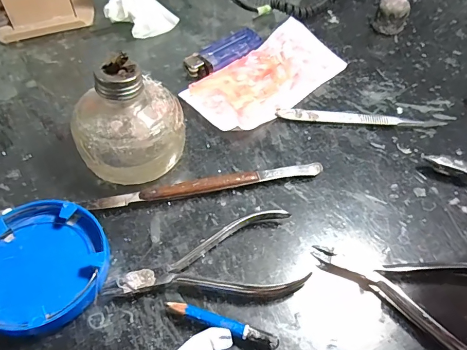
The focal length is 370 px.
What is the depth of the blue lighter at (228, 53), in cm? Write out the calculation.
Opposite edges: (186, 72), (259, 35)
Real span parallel to the image plane ~ 7.5 cm
Apparent span = sqrt((259 - 186)**2 + (72 - 35)**2) = 82 px
Depth = focal length * real span / apparent span = 370 * 7.5 / 82 = 33.8 cm
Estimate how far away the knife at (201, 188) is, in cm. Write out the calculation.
Opposite edges: (80, 205), (322, 165)
Real span parallel to the image plane ~ 17.3 cm
Apparent span = sqrt((322 - 80)**2 + (205 - 165)**2) = 245 px
Depth = focal length * real span / apparent span = 370 * 17.3 / 245 = 26.1 cm
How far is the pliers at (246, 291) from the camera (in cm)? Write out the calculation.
Opposite edges: (106, 283), (290, 215)
Real span parallel to the image plane ~ 12.2 cm
Apparent span = sqrt((290 - 106)**2 + (283 - 215)**2) = 196 px
Depth = focal length * real span / apparent span = 370 * 12.2 / 196 = 23.0 cm
